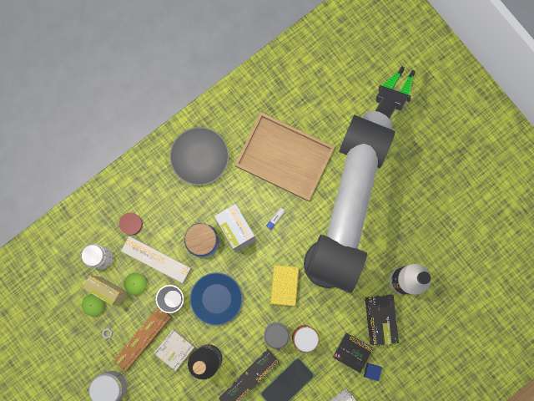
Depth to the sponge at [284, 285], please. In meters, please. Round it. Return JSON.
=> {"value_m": 2.2}
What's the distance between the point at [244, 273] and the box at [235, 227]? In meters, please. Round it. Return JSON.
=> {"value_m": 0.2}
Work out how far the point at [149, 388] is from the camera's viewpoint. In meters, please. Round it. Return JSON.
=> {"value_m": 2.2}
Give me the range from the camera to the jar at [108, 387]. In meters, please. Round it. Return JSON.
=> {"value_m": 2.1}
